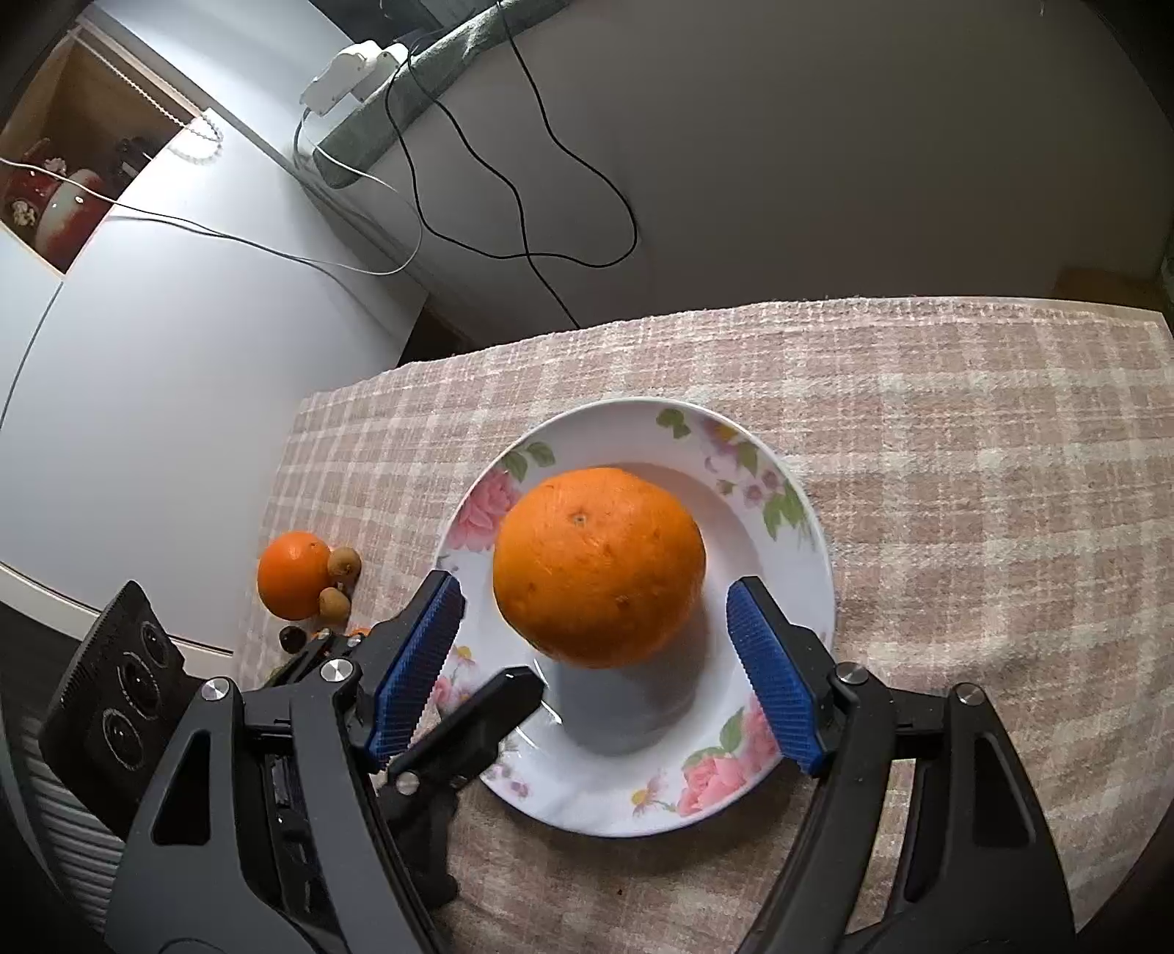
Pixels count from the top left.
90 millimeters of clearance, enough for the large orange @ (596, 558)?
Yes.

